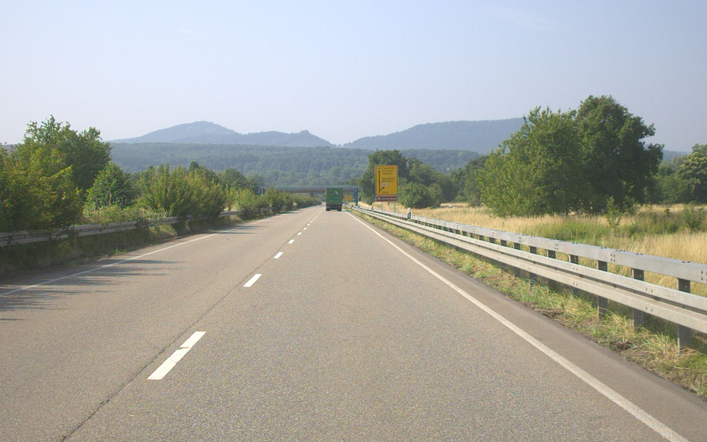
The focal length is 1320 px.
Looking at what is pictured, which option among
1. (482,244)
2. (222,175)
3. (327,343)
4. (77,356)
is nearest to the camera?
(77,356)

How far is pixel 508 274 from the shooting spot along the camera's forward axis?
89.5 ft

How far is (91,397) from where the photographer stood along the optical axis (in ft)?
33.1

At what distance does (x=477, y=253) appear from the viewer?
34272 mm

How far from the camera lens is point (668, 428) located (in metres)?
9.01

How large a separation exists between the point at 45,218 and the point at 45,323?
1400 centimetres

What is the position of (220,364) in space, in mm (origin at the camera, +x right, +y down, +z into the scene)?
(-1215, 1307, 12099)

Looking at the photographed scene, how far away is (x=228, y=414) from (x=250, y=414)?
20 centimetres

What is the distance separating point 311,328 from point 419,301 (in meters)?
4.46

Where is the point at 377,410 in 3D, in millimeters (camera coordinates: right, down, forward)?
(175, 1373, 9628)

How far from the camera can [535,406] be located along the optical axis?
9924 mm

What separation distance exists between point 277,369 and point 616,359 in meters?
3.42

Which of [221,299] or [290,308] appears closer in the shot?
[290,308]

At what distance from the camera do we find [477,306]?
19173mm

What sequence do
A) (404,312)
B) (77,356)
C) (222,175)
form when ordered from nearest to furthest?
1. (77,356)
2. (404,312)
3. (222,175)

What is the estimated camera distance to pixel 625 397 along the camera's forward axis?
10.4 m

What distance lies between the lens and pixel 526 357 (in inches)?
513

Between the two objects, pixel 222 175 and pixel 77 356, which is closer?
pixel 77 356

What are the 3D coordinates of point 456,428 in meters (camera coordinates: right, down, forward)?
(0.71, 1.41, 9.01)

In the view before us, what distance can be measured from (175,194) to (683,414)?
4994cm

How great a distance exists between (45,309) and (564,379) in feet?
27.9

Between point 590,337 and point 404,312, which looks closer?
point 590,337

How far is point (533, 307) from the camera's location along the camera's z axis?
19082 mm
